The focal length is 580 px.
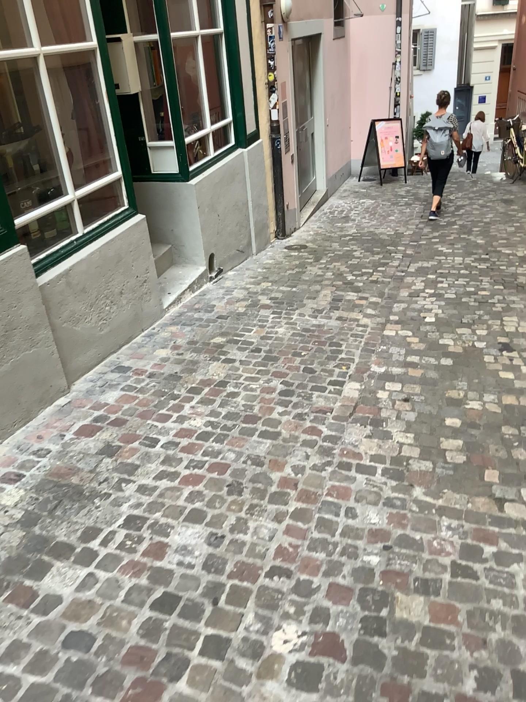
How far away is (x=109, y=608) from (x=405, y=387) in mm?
1944

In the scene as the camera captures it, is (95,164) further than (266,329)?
No

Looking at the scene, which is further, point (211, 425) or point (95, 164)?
point (95, 164)

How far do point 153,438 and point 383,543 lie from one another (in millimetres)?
1189

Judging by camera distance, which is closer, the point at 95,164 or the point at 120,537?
the point at 120,537

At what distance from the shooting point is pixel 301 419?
2895 mm

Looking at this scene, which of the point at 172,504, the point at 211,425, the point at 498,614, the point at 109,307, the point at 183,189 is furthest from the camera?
the point at 183,189

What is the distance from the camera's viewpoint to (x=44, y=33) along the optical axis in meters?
3.26

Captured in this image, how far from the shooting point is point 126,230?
3.77 m

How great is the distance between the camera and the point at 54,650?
5.58 feet

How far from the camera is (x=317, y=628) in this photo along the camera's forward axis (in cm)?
175

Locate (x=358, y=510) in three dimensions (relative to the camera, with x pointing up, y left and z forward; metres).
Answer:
(-0.64, -0.37, 2.25)

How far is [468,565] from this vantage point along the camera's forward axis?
195 centimetres

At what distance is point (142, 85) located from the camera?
4.44 meters

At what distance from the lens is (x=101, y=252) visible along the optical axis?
11.4 ft

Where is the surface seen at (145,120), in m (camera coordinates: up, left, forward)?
(1.74, 0.91, 4.57)

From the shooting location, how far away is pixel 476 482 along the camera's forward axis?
2.37 metres

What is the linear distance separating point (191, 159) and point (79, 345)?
7.50 ft

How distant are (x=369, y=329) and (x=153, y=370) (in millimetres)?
1492

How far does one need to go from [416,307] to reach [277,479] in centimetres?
232

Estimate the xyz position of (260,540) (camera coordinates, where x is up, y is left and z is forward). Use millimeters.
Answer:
(-714, 6, 2117)

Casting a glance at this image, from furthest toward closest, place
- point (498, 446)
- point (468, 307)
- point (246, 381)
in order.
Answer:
point (468, 307) → point (246, 381) → point (498, 446)

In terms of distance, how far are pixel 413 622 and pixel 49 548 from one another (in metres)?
1.26
